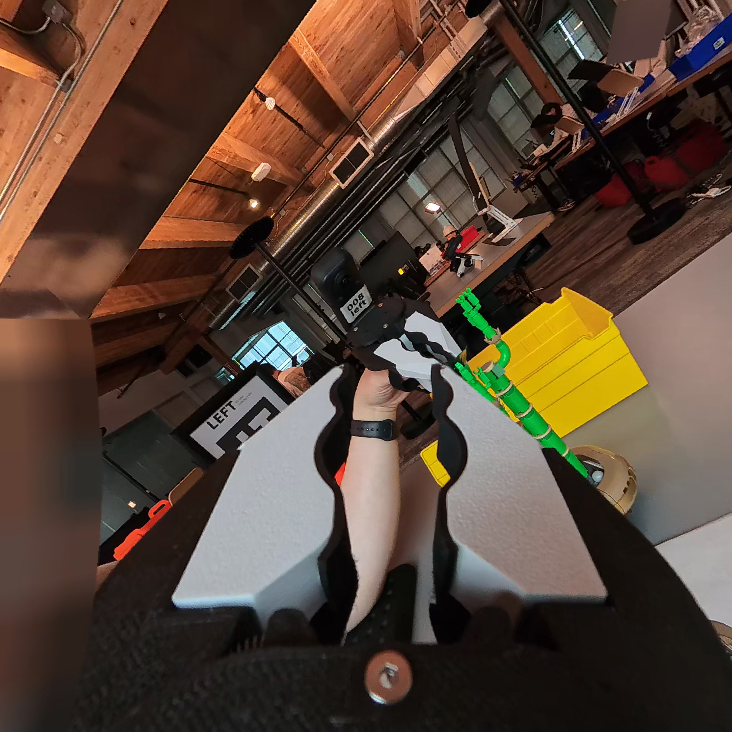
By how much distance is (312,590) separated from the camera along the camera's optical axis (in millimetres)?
68

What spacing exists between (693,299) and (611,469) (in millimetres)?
355

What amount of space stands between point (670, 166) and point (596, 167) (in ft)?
3.511

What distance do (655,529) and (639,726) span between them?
336mm

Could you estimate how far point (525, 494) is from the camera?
0.252 feet

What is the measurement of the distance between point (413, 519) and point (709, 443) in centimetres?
39.9

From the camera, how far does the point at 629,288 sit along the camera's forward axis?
92.82 inches

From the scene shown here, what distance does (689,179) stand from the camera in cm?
299.4

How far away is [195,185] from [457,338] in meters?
4.432

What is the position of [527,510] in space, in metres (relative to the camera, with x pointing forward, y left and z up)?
(0.073, -0.032, -0.029)

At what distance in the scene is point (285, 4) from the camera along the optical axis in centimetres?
242.0

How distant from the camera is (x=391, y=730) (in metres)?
0.041

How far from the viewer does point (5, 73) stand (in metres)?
2.745

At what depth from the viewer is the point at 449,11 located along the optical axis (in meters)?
5.341

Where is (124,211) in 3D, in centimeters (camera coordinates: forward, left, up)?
(299.7, 164.6, 103.1)

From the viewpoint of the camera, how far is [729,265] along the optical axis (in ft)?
1.660

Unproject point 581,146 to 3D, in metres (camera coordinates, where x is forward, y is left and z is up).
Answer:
(3.808, -2.061, 2.046)

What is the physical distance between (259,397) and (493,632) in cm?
86.9
